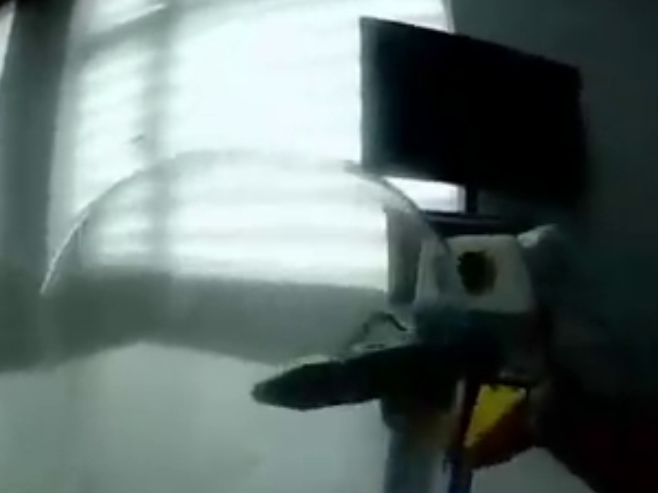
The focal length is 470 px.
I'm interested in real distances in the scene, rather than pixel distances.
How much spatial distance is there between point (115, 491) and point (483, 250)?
41.7cm

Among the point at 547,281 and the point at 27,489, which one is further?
the point at 27,489

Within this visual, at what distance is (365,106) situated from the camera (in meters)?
1.00

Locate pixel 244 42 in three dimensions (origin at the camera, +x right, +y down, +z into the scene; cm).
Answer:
(-30.9, -83.7, 173.6)

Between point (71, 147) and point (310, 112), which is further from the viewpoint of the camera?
point (71, 147)

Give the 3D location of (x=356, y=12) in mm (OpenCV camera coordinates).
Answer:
(133, -893, 1605)

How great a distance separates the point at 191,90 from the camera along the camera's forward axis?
1.79m

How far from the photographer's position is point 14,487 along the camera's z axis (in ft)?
1.15

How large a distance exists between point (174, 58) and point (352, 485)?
6.177ft

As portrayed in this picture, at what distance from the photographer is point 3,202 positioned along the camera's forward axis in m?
2.10

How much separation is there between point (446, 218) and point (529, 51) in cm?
71.9

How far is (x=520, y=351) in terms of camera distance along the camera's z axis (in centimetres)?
25.1

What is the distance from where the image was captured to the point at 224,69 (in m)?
1.75

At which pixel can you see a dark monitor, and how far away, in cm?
(470, 112), 105.2 cm

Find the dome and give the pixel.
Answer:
[233,358]

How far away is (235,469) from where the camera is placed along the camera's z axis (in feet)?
1.61

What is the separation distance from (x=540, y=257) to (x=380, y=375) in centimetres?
12.6

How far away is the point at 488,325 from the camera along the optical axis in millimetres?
269

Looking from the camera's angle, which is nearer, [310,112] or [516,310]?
[516,310]
